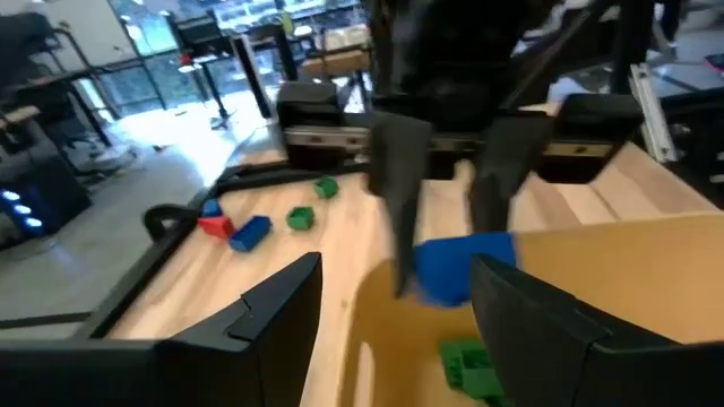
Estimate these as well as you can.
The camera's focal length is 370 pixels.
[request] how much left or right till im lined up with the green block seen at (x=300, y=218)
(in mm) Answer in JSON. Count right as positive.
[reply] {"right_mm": -108}
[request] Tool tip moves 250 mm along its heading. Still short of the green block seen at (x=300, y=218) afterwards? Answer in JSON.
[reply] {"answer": true}
